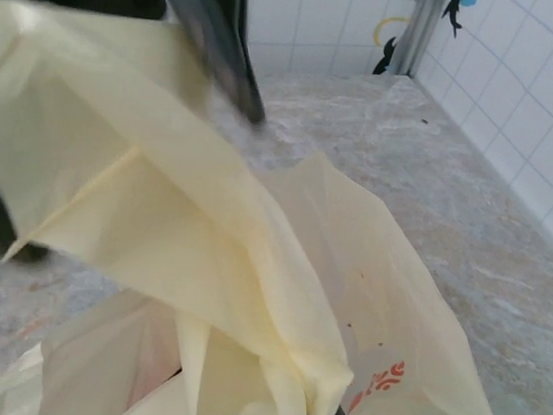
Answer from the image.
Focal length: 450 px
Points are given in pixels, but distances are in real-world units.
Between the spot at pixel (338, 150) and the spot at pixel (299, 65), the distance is 28 centimetres.
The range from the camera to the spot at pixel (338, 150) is 65 centimetres.
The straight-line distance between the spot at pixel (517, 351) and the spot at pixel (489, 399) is 7 centimetres.
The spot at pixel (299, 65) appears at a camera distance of 85 centimetres.
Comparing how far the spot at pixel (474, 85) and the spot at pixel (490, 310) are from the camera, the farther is the spot at pixel (474, 85).
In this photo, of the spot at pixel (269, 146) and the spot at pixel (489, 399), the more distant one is the spot at pixel (269, 146).
